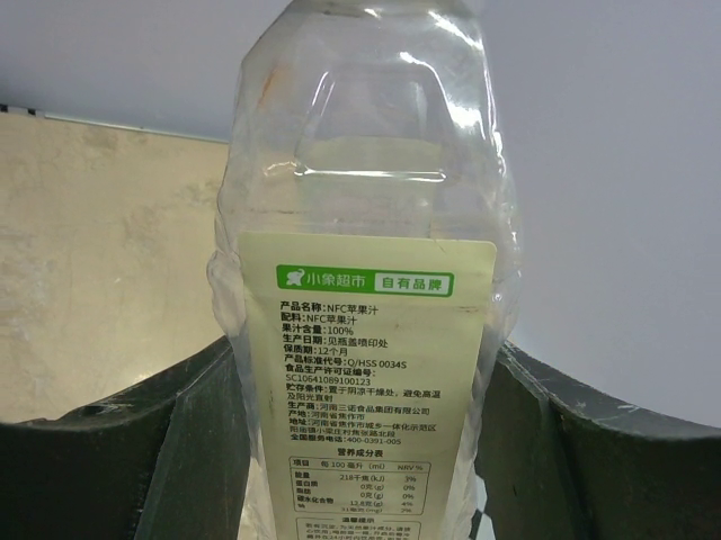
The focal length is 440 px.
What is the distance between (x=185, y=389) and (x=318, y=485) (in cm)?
5.0

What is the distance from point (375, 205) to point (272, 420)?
0.188ft

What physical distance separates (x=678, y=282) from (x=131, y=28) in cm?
81.3

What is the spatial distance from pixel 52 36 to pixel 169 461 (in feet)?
2.345

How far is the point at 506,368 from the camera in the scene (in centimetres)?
10.1

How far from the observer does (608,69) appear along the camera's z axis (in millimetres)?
635

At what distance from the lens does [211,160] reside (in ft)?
2.272

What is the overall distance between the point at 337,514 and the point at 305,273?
2.96 inches

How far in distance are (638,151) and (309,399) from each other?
66.7cm

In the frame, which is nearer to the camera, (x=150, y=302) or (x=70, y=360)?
(x=70, y=360)

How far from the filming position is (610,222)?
0.640 metres

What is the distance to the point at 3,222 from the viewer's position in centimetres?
46.7

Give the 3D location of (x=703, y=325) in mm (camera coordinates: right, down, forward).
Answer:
(422, 62, 553)

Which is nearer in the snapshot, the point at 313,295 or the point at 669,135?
the point at 313,295

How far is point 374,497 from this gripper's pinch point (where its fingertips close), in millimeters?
52

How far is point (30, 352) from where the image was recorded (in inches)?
15.55

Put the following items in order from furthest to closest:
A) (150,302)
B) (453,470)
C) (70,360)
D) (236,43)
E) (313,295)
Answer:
(236,43), (150,302), (70,360), (453,470), (313,295)

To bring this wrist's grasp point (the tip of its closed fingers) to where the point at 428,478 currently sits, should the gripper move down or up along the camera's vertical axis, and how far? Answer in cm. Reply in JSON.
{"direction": "down", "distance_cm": 3.6}

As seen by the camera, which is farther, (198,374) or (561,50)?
(561,50)

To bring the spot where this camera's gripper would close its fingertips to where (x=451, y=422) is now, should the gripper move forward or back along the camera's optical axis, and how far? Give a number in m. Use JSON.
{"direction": "back", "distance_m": 0.041}

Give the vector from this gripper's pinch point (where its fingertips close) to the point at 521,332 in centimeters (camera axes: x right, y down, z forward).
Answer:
(26.1, 7.8, 61.0)

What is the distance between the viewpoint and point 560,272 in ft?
2.302

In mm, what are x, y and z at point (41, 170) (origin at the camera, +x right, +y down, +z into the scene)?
(-399, -130, 532)

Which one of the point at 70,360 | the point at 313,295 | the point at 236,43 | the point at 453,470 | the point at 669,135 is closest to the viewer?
the point at 313,295

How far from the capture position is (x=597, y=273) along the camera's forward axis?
0.657m

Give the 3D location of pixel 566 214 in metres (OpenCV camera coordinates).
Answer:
(0.309, -0.098, 0.693)

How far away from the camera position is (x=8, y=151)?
53.1cm
